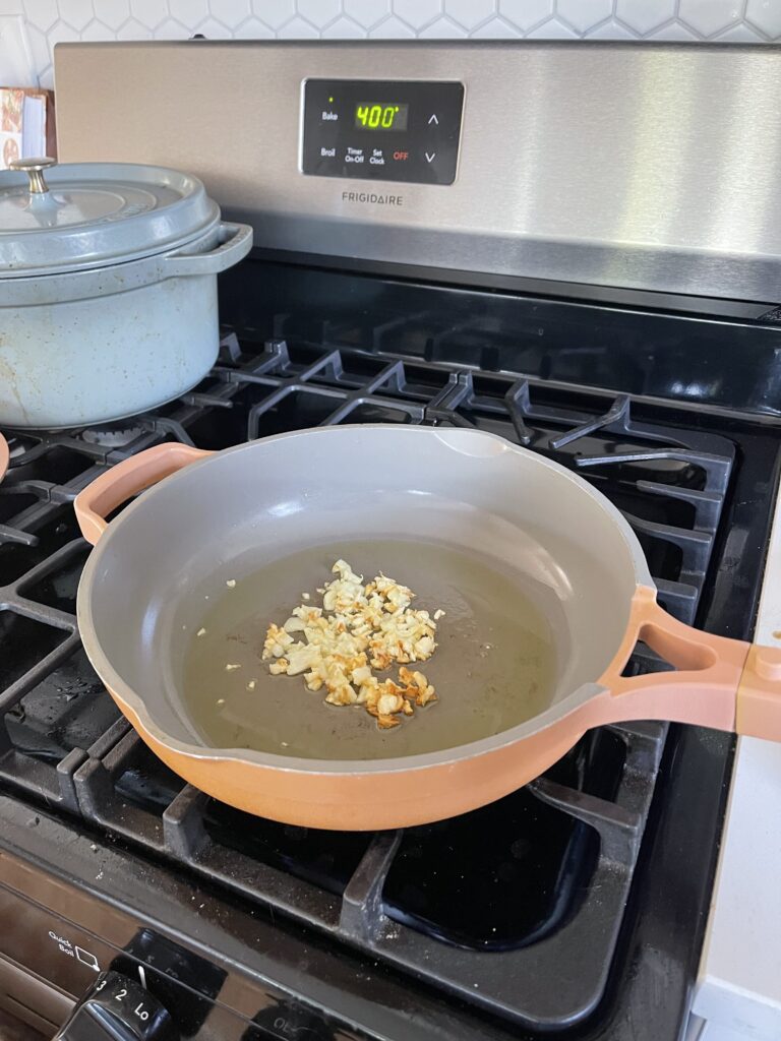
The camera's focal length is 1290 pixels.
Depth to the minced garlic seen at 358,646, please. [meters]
approx. 0.620 m
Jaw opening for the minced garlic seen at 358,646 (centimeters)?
approx. 7.6 cm
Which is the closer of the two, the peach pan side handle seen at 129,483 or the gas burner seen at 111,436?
the peach pan side handle
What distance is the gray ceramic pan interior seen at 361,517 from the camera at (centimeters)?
approx. 71.8 cm
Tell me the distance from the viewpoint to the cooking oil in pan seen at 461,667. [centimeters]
approx. 61.0 cm
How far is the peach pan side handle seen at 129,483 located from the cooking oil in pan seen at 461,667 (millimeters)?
approx. 195 mm
